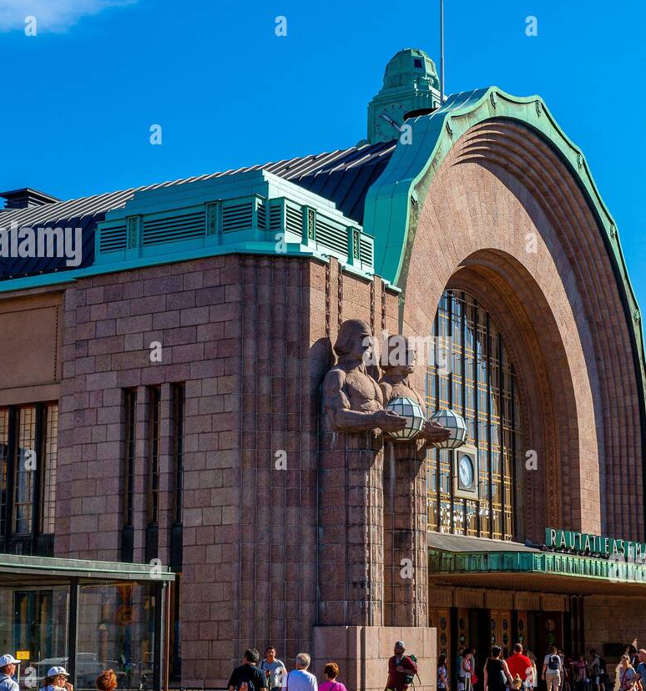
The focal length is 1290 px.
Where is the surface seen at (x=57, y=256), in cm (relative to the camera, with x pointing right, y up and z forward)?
(-861, 287, 4263)

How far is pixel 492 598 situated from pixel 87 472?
1457 cm

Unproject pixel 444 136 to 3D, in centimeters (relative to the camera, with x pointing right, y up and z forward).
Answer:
(351, 603, 3724)

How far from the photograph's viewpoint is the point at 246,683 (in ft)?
62.4

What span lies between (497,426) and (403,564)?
12.8 metres

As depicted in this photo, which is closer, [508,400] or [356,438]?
[356,438]

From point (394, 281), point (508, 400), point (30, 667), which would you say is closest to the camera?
point (30, 667)

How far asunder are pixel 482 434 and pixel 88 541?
50.3 feet

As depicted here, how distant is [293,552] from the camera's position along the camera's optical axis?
28646 mm

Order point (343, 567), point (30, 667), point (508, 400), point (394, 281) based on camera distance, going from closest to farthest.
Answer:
point (30, 667) → point (343, 567) → point (394, 281) → point (508, 400)

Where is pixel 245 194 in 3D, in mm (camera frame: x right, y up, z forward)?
(-1795, 3520, 30483)

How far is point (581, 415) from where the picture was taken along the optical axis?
147 ft

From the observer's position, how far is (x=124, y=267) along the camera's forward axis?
1230 inches

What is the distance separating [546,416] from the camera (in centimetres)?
4480

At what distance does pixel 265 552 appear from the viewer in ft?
93.3

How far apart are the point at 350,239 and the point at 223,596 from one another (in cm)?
969

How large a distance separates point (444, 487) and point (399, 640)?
9673 mm

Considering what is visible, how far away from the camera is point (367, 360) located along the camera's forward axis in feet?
99.4

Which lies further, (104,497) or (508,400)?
(508,400)

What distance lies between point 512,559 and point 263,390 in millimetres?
8245

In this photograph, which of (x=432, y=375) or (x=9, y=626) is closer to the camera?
(x=9, y=626)

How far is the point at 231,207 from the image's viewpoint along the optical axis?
99.8 ft

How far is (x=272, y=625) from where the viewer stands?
28.1 m
